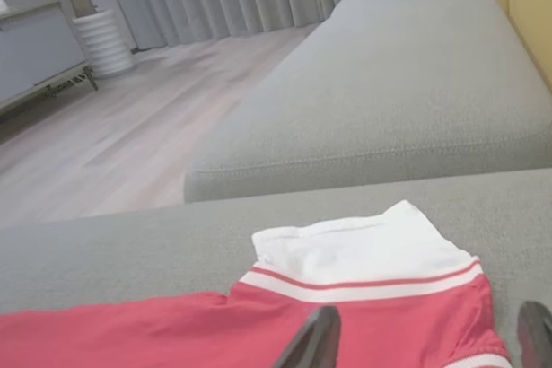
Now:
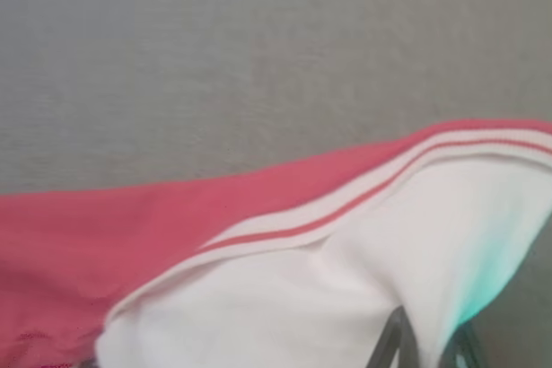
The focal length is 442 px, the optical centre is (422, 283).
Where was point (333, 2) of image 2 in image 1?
[502, 219]
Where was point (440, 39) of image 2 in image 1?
out of view
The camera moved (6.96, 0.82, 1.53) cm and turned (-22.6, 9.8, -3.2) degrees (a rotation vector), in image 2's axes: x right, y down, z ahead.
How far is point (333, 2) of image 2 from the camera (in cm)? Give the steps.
Match in image 1: (502, 219)
Lens distortion: small
Corrected for the turn = (502, 219) rotated by (22.6, -9.8, 3.2) degrees = (440, 25)
Parallax in x = 440 - 333 = 107 px
Pixels from centre = 440 - 422 = 18 px
Depth = (focal length * move right - pixels from centre * move ahead) / parallax = (442 * 6.96 - 18 * 1.53) / 107 = (3076.32 - 27.54) / 107 = 3048.78 / 107 = 28.5 cm
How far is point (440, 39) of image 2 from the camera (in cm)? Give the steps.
Match in image 1: out of view, so can't triangulate
Depth by eye ≈ 26.8 cm
